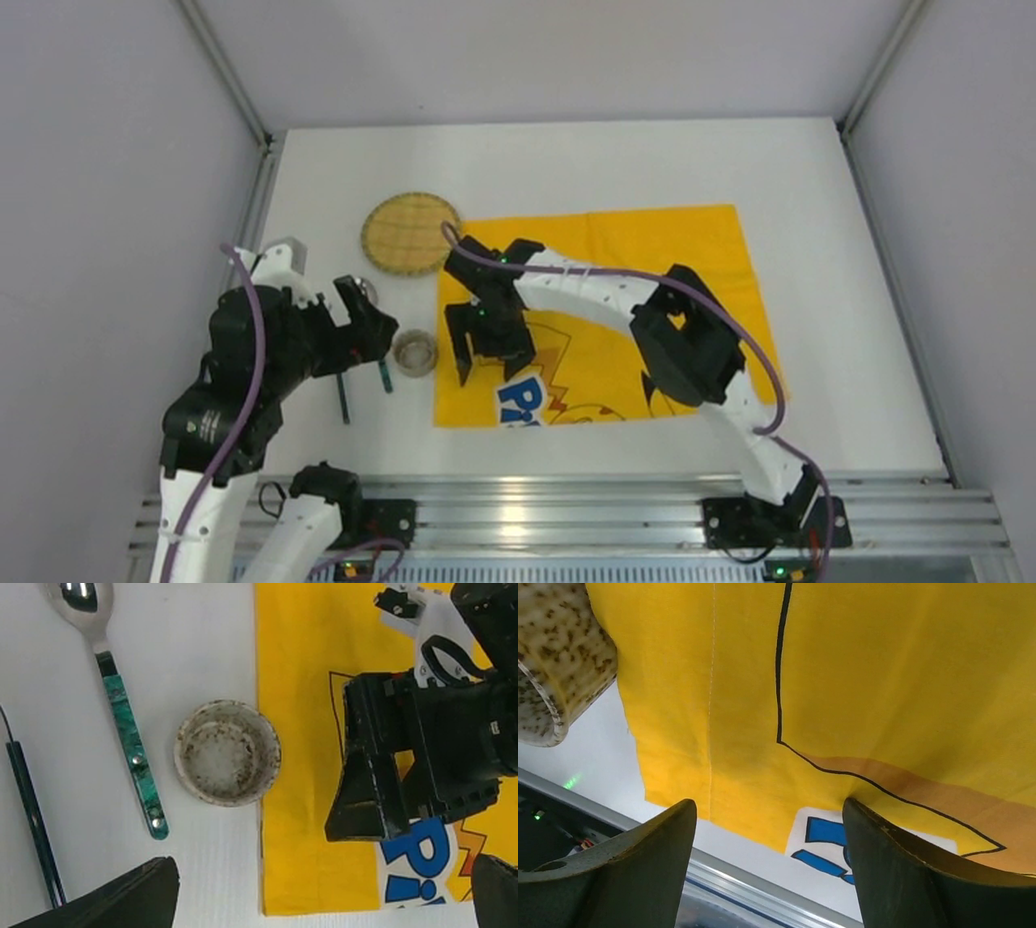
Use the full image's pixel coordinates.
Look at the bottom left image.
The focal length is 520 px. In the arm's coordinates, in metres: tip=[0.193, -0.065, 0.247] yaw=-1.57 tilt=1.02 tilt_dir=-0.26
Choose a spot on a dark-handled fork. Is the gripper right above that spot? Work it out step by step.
Dark-handled fork: pixel (17, 773)
Spot straight below the gripper: (197, 857)
Gap right in the image ≈ -0.113 m
Gap up in the image ≈ 0.052 m
Image right, in the arm's axes = (cos(yaw), sin(yaw)) = (cos(-1.57), sin(-1.57)) = (0.001, -1.000)
Image up, in the arm's axes = (-sin(yaw), cos(yaw)) = (1.000, 0.001)
Move = gap right × image right + gap up × image up = -0.113 × (0.001, -1.000) + 0.052 × (1.000, 0.001) = (0.052, 0.113) m
Target = tip + move = (0.193, -0.065) + (0.052, 0.113) = (0.245, 0.048) m
Length of the move = √(0.052² + 0.113²) = 0.124 m
Lined up (within 0.02 m)? 0.124 ≥ 0.02, so no
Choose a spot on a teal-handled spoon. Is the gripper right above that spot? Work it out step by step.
Teal-handled spoon: pixel (109, 667)
Spot straight below the gripper: (197, 857)
Gap right in the image ≈ -0.063 m
Gap up in the image ≈ 0.127 m
Image right, in the arm's axes = (cos(yaw), sin(yaw)) = (cos(-1.57), sin(-1.57)) = (0.001, -1.000)
Image up, in the arm's axes = (-sin(yaw), cos(yaw)) = (1.000, 0.001)
Move = gap right × image right + gap up × image up = -0.063 × (0.001, -1.000) + 0.127 × (1.000, 0.001) = (0.127, 0.063) m
Target = tip + move = (0.193, -0.065) + (0.127, 0.063) = (0.320, -0.002) m
Length of the move = √(0.127² + 0.063²) = 0.142 m
Lined up (within 0.02 m)? 0.142 ≥ 0.02, so no
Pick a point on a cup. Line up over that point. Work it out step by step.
Cup: pixel (227, 754)
Spot straight below the gripper: (197, 857)
Gap right in the image ≈ 0.019 m
Gap up in the image ≈ 0.075 m
Image right, in the arm's axes = (cos(yaw), sin(yaw)) = (cos(-1.57), sin(-1.57)) = (0.001, -1.000)
Image up, in the arm's axes = (-sin(yaw), cos(yaw)) = (1.000, 0.001)
Move = gap right × image right + gap up × image up = 0.019 × (0.001, -1.000) + 0.075 × (1.000, 0.001) = (0.075, -0.019) m
Target = tip + move = (0.193, -0.065) + (0.075, -0.019) = (0.268, -0.084) m
Length of the move = √(0.075² + (-0.019)²) = 0.077 m
Lined up before moving (within 0.02 m)? 0.077 ≥ 0.02, so no
